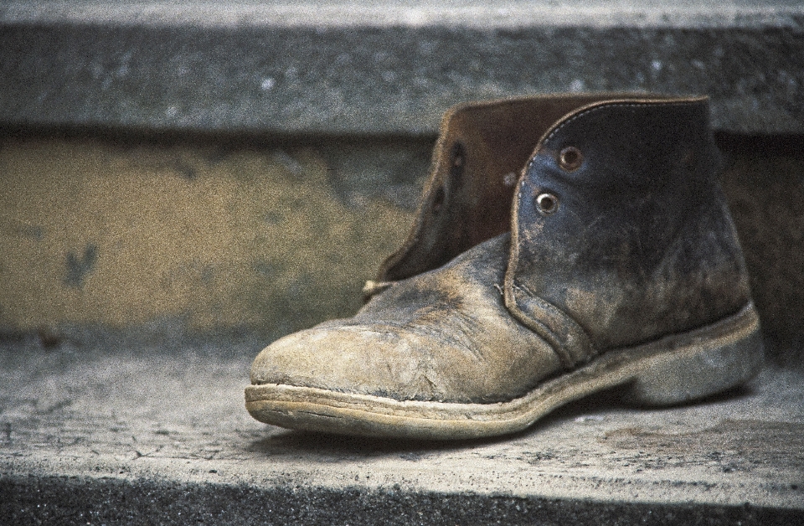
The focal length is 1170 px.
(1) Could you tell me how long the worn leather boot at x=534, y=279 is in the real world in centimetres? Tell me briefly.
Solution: Roughly 27.7 centimetres at its longest.
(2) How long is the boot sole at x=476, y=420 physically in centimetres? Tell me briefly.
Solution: 27.3 centimetres.
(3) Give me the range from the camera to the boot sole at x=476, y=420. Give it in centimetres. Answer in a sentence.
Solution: The boot sole at x=476, y=420 sits about 58.0 centimetres away.
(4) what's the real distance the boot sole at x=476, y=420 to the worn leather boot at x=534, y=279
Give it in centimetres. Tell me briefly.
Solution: roughly 8.6 centimetres
